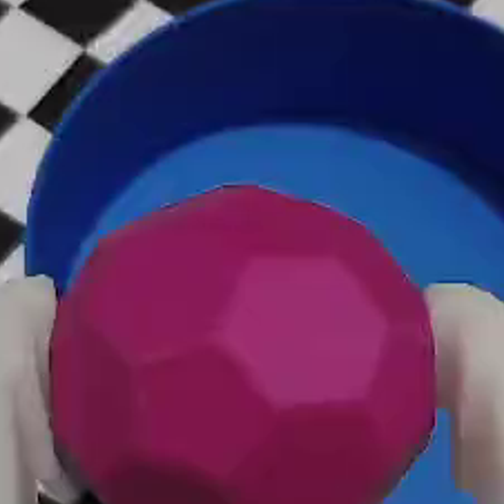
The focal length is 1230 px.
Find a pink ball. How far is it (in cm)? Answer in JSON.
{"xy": [246, 355], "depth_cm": 10.1}
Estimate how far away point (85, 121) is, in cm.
20.3
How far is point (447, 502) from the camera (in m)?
0.203
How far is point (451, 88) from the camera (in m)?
0.231
